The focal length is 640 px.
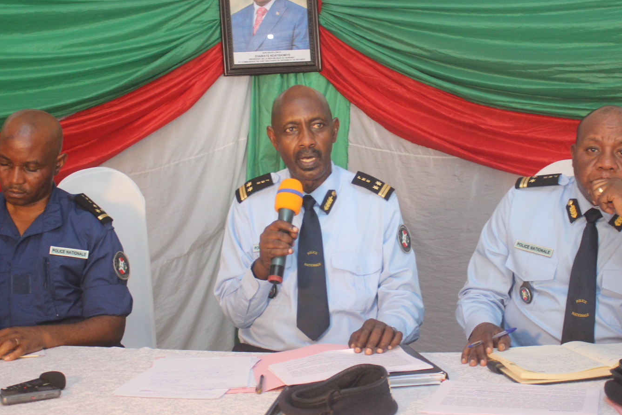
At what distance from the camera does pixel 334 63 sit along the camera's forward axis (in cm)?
333

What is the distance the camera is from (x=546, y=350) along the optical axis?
1.76 meters

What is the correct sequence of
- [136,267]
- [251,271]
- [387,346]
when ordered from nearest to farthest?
[387,346]
[251,271]
[136,267]

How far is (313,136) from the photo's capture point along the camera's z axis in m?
2.53

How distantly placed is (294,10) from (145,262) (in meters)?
1.50

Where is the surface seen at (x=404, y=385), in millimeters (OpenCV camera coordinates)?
(225, 429, 1541)

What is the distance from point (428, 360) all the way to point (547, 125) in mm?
1704

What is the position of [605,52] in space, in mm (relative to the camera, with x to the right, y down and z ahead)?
(1309, -687, 2891)

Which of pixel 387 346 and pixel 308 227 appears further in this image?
pixel 308 227

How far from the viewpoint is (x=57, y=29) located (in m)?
2.98

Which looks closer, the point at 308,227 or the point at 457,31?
the point at 308,227

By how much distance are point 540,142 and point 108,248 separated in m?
1.98

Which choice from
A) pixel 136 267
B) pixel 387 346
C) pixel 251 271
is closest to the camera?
pixel 387 346

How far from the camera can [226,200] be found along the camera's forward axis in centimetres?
351

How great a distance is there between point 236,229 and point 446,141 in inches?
46.9

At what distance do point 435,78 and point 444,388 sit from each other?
195 centimetres

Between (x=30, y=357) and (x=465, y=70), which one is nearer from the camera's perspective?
(x=30, y=357)

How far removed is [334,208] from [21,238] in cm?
115

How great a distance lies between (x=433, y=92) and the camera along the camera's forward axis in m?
3.14

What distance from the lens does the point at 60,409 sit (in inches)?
55.9

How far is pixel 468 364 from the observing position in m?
1.71

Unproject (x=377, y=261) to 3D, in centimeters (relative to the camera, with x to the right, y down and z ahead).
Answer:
(26, 21, 246)

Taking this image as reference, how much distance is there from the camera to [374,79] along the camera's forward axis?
3.24 meters
